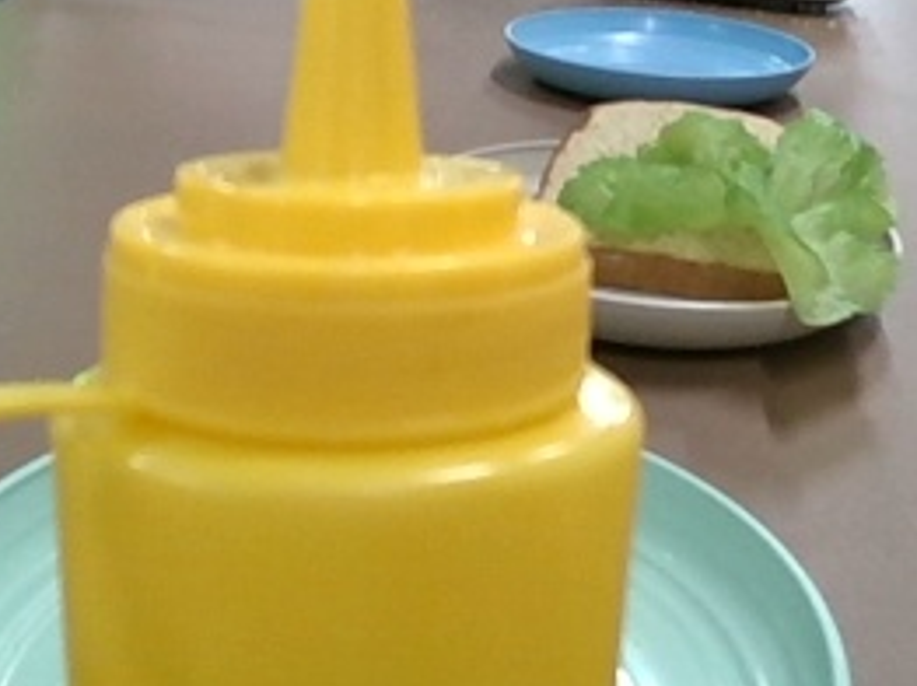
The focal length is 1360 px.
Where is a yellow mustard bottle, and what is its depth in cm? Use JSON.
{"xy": [351, 484], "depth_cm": 8.7}
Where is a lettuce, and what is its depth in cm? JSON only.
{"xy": [803, 204], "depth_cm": 51.5}
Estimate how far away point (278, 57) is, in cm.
88.2
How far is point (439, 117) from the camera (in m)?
0.772
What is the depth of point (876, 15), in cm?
118.7
